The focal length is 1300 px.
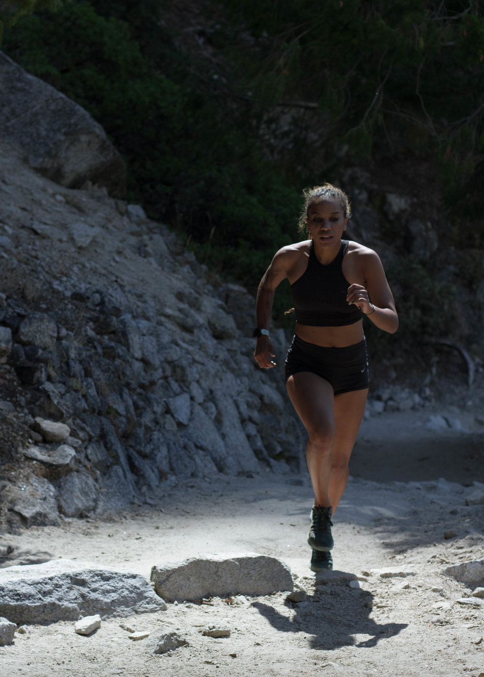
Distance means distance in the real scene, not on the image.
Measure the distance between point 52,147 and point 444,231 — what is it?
15.1m

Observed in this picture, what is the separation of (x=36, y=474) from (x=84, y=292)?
423cm

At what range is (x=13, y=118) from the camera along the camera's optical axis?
55.9 ft

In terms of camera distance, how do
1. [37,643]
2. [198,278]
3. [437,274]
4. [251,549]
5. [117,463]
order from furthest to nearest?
[437,274] → [198,278] → [117,463] → [251,549] → [37,643]

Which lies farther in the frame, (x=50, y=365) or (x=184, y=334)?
(x=184, y=334)

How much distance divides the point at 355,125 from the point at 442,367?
12.7 meters

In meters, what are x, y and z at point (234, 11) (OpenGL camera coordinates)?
(-0.08, 3.88, -15.41)

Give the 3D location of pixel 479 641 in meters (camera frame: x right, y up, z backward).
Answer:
(0.86, -1.10, -4.70)

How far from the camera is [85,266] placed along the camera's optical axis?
13.7m

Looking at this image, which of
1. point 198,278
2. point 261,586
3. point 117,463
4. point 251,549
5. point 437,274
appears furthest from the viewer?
point 437,274

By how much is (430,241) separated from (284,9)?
1487 centimetres

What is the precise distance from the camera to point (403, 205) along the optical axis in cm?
2955

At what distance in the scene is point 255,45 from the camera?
16.5 m

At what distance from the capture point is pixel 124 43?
20125 millimetres

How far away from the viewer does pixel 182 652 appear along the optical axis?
4.60 m

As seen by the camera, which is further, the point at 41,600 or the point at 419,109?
the point at 419,109

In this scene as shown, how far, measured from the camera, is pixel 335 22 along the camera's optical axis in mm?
13445

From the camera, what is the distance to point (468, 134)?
1402cm

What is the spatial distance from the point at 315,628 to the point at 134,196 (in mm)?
14145

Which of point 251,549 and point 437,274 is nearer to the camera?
point 251,549

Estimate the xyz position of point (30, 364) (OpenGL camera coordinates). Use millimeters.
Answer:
(-1627, -203, -10016)

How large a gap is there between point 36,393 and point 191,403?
3149mm

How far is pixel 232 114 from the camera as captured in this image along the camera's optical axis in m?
18.1
